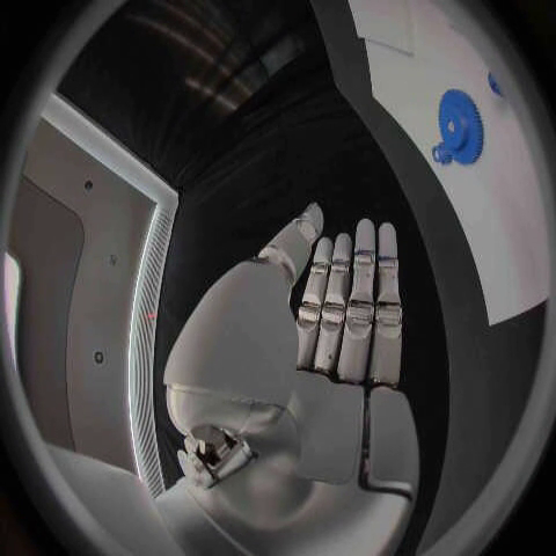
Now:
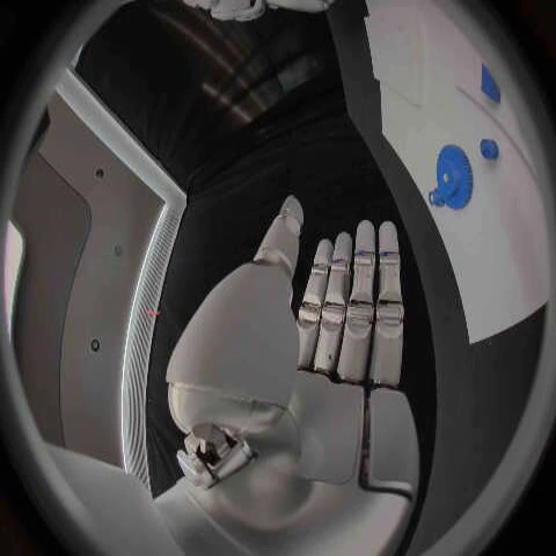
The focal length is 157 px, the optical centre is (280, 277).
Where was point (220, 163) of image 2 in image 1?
[209, 157]
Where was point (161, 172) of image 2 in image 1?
[151, 173]
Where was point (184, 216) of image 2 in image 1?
[177, 215]
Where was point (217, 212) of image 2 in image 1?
[208, 207]
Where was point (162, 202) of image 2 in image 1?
[154, 203]
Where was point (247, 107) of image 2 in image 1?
[232, 95]
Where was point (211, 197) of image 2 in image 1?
[202, 192]
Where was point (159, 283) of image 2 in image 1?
[157, 286]
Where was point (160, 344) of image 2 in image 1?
[161, 347]
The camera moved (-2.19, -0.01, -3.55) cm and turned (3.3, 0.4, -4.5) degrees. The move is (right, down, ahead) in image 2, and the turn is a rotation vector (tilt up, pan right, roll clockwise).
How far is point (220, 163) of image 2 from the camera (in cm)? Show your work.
Same point in image 1: (209, 157)
Lens distortion: too large to triangulate
Estimated depth ≈ 118.7 cm
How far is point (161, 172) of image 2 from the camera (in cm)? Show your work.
Same point in image 1: (151, 173)
Lens distortion: too large to triangulate
Estimated depth ≈ 128.9 cm
